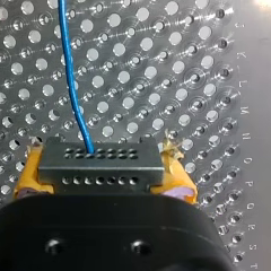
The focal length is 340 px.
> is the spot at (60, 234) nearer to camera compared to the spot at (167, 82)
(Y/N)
Y
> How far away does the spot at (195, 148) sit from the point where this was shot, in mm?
271
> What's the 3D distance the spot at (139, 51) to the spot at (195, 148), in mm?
87
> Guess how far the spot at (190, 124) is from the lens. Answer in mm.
265
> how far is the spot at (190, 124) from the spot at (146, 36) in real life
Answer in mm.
74
